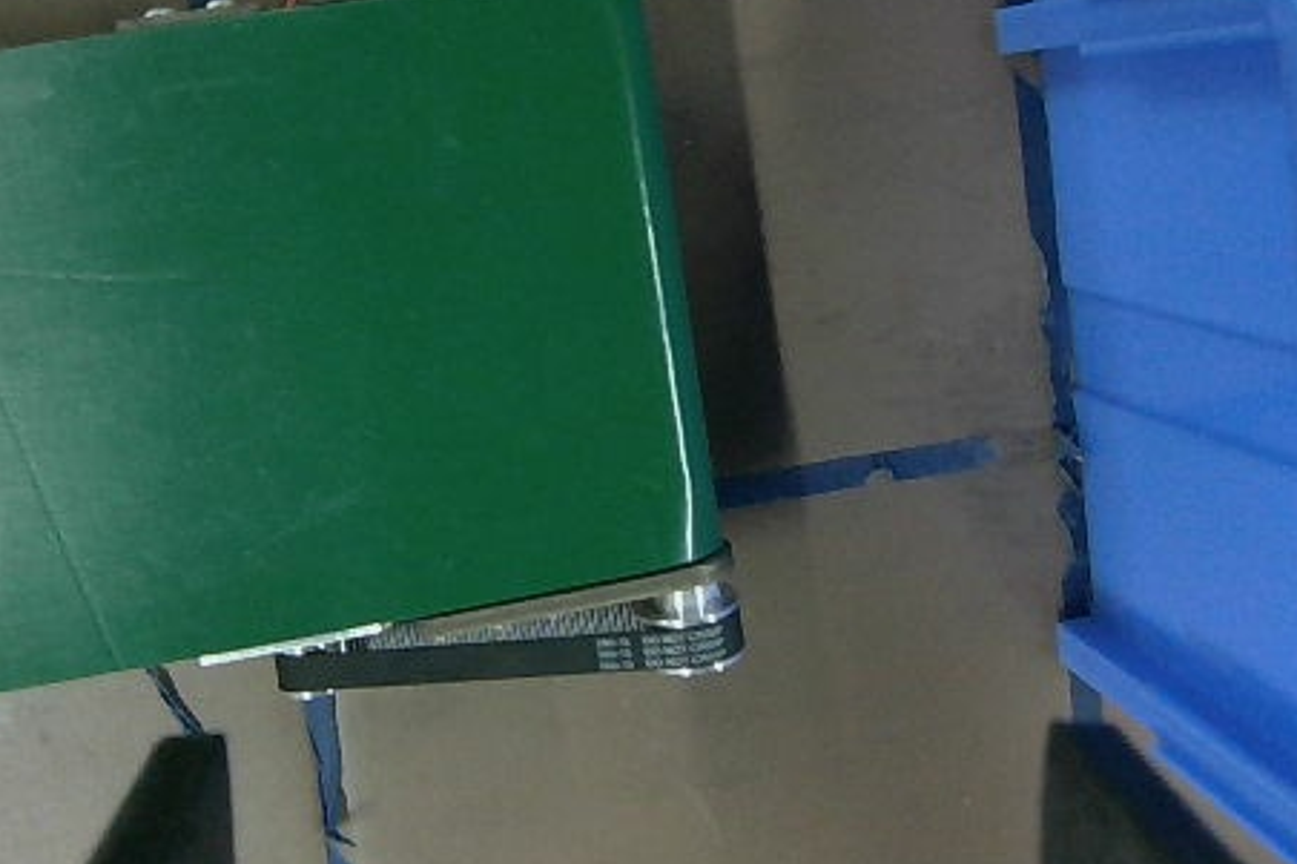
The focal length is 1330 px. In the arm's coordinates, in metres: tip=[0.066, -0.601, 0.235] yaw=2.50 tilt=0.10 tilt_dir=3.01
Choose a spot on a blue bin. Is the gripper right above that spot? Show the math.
Blue bin: pixel (1186, 21)
Going straight down, the gripper lands at: (523, 491)
Error right in the picture ~ 0.147 m
Error up in the picture ~ 0.109 m
Picture right, in the arm's axes = (cos(yaw), sin(yaw)) = (cos(2.50), sin(2.50)) = (-0.801, 0.598)
Picture up, in the arm's axes = (-sin(yaw), cos(yaw)) = (-0.598, -0.801)
Move = error right * picture right + error up * picture up = 0.147 * (-0.801, 0.598) + 0.109 * (-0.598, -0.801) = (-0.183, 0.001) m
Target = tip + move = (0.066, -0.601) + (-0.183, 0.001) = (-0.117, -0.600) m
Length of the move = sqrt((-0.183)**2 + 0.001**2) = 0.183 m
Lined up (within 0.02 m)? 0.183 >= 0.02, so no
